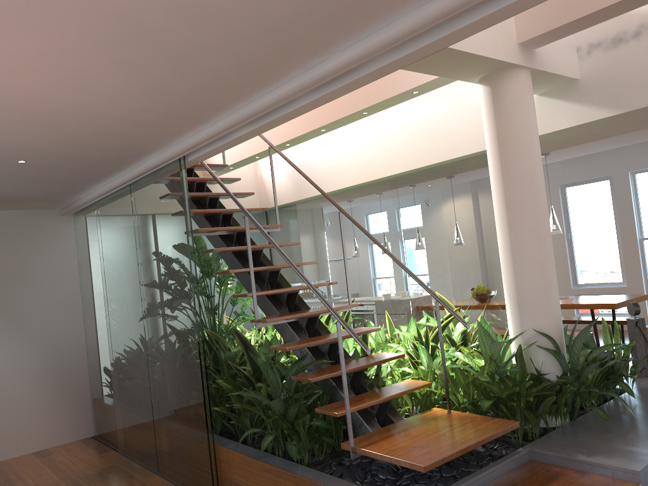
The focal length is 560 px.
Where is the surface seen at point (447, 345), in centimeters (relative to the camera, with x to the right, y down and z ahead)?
(92, 77, 418)

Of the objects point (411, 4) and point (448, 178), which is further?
point (448, 178)

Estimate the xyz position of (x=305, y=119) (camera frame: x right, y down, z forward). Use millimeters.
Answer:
(-172, -1134, 5171)

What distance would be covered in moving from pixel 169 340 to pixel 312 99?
2.20 meters

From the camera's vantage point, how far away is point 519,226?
3489mm

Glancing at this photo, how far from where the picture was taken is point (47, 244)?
566 centimetres

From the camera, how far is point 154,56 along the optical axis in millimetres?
2140

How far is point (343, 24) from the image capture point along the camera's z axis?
80.7 inches

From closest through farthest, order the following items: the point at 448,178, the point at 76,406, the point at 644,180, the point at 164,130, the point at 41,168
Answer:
1. the point at 164,130
2. the point at 41,168
3. the point at 448,178
4. the point at 76,406
5. the point at 644,180

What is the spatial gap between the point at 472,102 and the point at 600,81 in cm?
105

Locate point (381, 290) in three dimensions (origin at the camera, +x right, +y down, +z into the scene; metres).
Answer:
(0.60, 0.49, 5.83)

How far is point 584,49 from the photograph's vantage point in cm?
391

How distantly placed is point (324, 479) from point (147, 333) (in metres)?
2.05

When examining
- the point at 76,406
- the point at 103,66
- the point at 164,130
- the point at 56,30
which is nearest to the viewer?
the point at 56,30

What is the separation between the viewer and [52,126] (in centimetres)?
290

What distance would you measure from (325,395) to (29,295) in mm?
3566

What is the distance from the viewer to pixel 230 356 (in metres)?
4.58

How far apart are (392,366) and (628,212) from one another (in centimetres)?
579

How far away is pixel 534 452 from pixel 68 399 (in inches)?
179

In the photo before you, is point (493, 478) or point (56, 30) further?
point (493, 478)

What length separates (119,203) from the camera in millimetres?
4643

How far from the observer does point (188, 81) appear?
8.05 ft
